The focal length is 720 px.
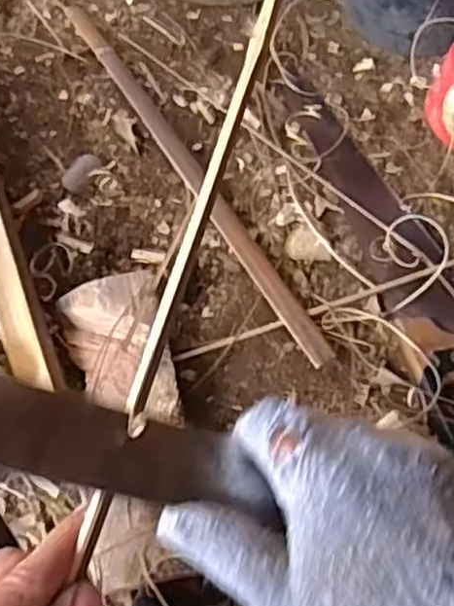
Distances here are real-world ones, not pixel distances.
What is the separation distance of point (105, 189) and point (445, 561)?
0.620m

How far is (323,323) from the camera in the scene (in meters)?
0.768

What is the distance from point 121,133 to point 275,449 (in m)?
0.623

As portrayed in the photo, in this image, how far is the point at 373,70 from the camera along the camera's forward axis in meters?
0.905

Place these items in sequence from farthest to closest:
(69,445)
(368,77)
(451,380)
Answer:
1. (368,77)
2. (451,380)
3. (69,445)

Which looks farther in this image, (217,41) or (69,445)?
(217,41)

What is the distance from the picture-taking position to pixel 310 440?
315mm

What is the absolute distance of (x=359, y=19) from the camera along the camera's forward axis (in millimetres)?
905

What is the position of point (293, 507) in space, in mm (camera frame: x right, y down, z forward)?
(27, 84, 304)

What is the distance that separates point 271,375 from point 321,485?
18.17 inches

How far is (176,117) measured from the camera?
0.871 metres

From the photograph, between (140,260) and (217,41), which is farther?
(217,41)

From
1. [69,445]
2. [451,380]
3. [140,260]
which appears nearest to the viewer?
[69,445]

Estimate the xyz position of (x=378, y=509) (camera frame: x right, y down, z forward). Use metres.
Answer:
(0.061, 0.083, 0.299)

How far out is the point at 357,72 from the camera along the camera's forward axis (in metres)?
0.903

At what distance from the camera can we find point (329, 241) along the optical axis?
80.8 cm

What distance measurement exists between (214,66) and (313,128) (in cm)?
15.6

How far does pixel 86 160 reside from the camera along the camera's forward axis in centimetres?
84.4

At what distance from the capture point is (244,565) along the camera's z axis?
30.0 cm

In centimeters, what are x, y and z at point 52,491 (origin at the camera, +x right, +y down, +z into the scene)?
(-16.8, 18.1, 70.8)

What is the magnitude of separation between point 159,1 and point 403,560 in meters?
0.830

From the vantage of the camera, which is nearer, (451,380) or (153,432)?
(153,432)

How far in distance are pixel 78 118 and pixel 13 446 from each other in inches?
26.01
